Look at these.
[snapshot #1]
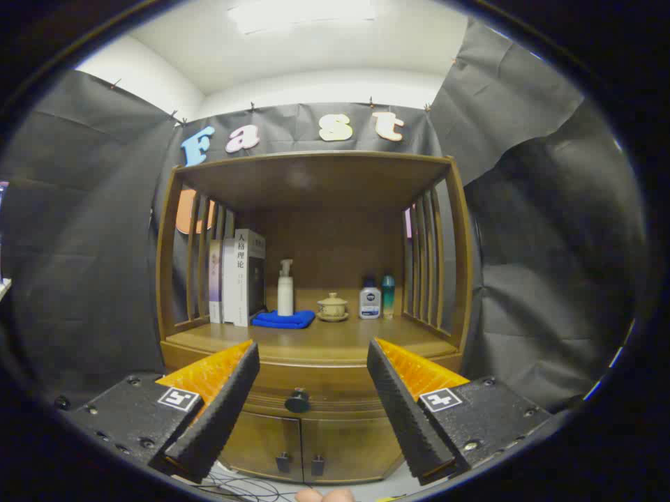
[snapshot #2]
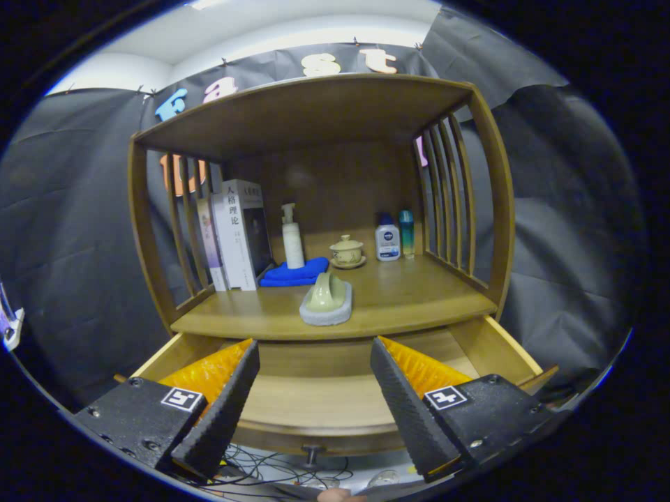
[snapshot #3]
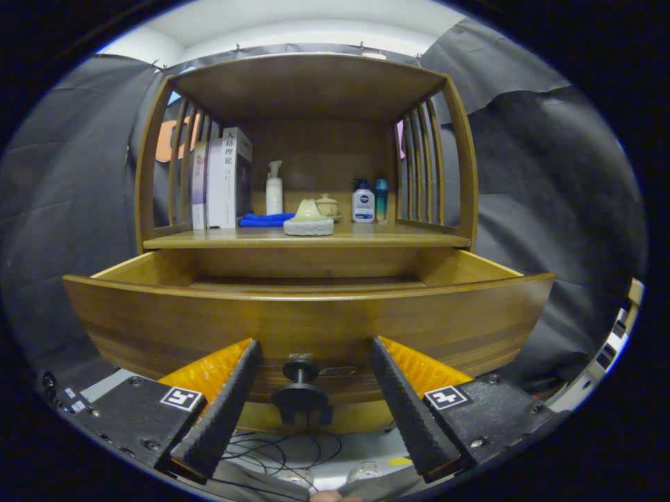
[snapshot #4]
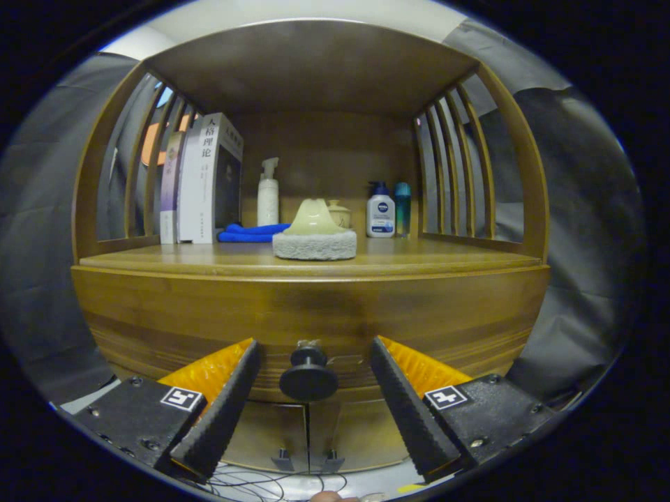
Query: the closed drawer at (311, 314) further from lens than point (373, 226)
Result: No
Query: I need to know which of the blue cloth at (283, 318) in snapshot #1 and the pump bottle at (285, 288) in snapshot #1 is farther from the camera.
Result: The pump bottle
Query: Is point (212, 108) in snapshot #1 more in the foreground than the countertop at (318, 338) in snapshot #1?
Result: No
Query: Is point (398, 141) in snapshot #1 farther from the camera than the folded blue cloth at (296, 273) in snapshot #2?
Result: Yes
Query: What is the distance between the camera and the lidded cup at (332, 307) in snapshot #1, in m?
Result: 0.577 m
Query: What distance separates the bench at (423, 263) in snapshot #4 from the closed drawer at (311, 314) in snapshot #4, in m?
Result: 0.093 m
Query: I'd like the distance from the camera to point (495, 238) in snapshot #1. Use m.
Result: 0.822 m
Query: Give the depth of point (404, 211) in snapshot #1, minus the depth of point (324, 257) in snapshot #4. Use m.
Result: 0.492 m
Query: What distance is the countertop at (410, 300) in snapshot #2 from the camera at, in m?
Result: 0.341 m
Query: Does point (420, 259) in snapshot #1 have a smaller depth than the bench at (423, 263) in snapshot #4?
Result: No
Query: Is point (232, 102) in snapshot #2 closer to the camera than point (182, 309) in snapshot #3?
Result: No
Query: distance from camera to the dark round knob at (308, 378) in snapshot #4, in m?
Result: 0.108 m
